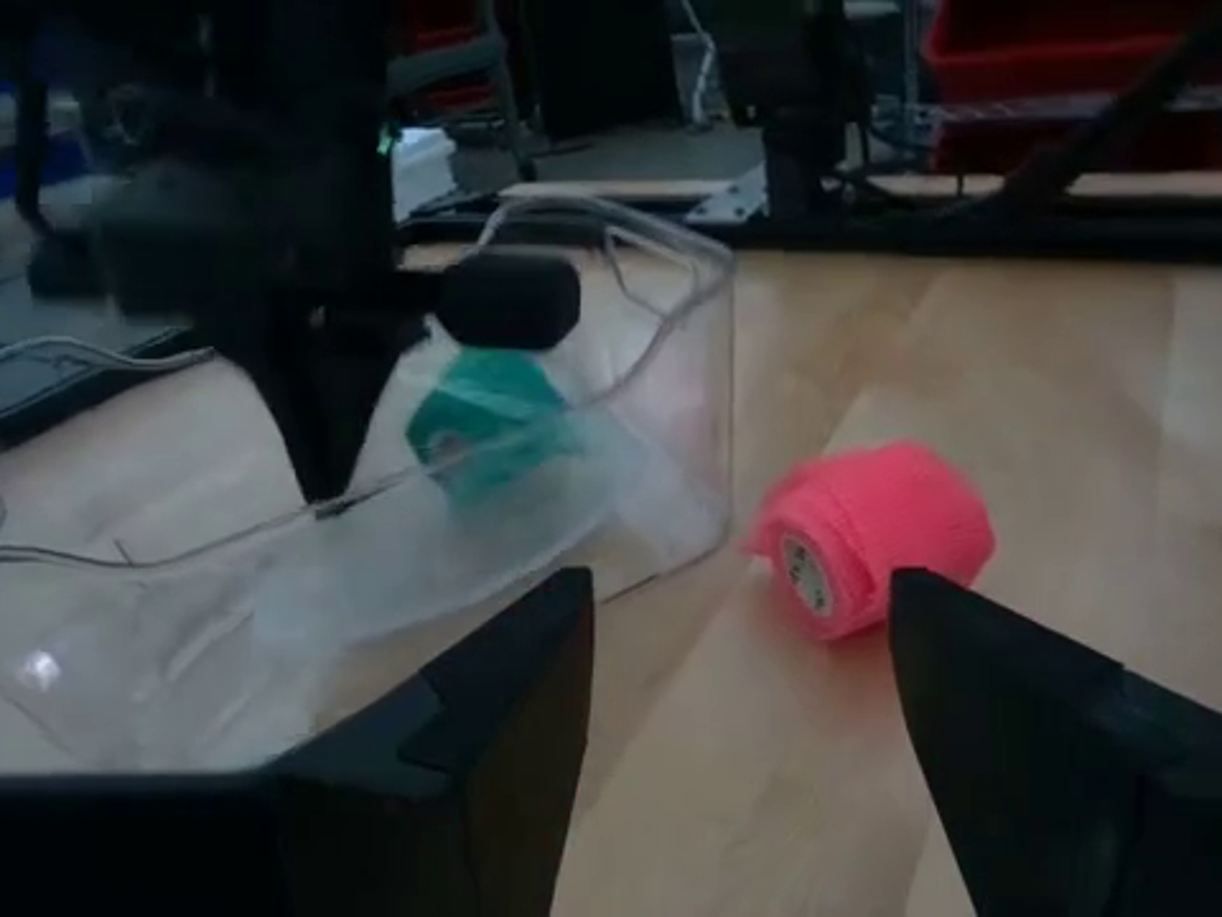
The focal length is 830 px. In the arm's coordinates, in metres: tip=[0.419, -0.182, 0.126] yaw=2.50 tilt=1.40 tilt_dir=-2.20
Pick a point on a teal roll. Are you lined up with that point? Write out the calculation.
Teal roll: pixel (484, 406)
Going straight down, the gripper lands: below the picture
Offset right in the picture ≈ -0.088 m
Offset up in the picture ≈ 0.210 m
Picture right, in the arm's axes = (cos(yaw), sin(yaw)) = (cos(2.50), sin(2.50)) = (-0.801, 0.598)
Picture up, in the arm's axes = (-sin(yaw), cos(yaw)) = (-0.598, -0.801)
Move = offset right · picture right + offset up · picture up = -0.088 · (-0.801, 0.598) + 0.210 · (-0.598, -0.801) = (-0.055, -0.221) m
Target = tip + move = (0.419, -0.182) + (-0.055, -0.221) = (0.364, -0.403) m
Distance to move = √((-0.055)² + (-0.221)²) = 0.228 m
Lined up (within 0.02 m)? 0.228 ≥ 0.02, so no
